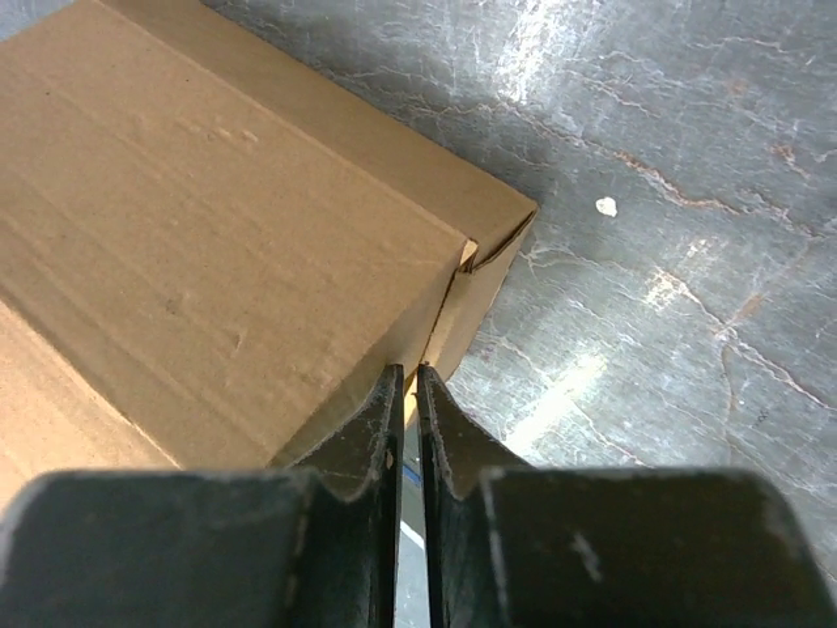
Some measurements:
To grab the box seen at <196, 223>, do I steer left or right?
Left.
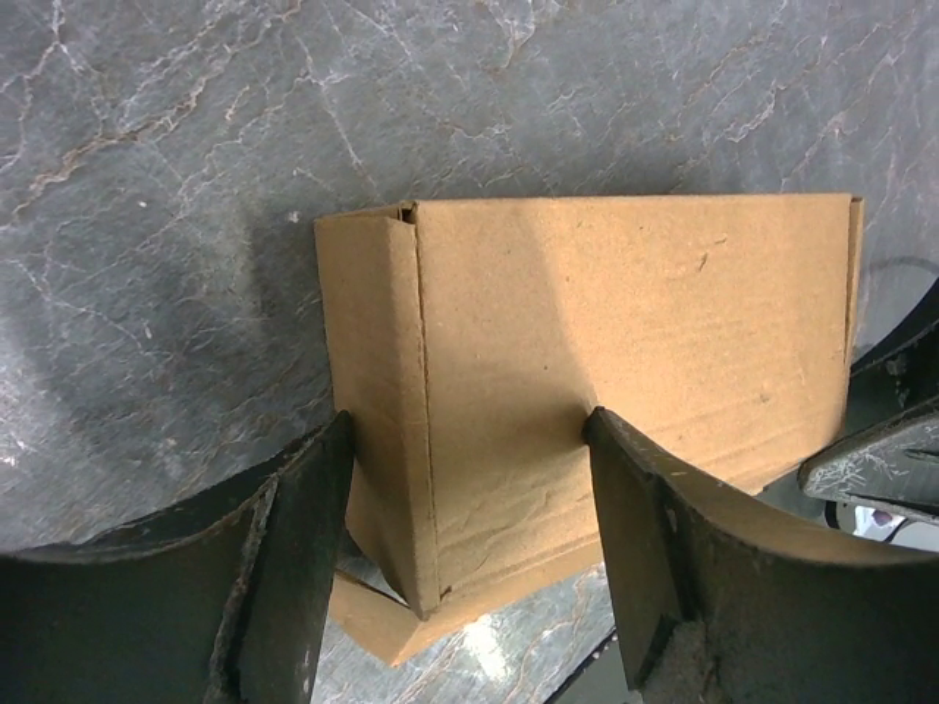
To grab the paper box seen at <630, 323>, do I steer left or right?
Right.
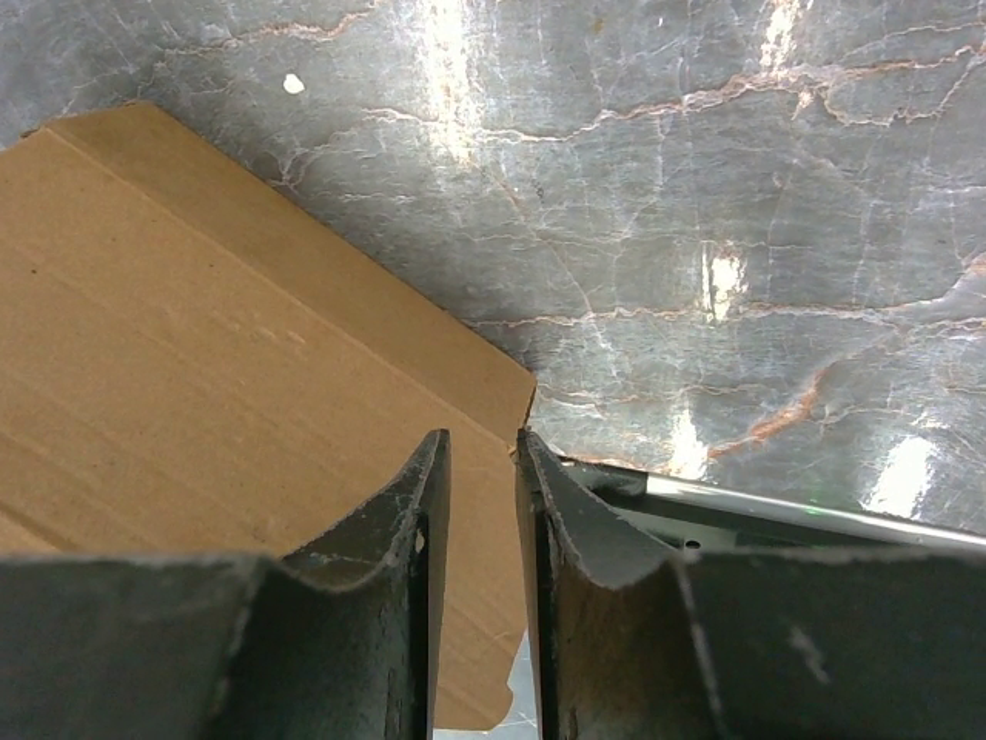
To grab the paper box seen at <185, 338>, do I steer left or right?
Left.
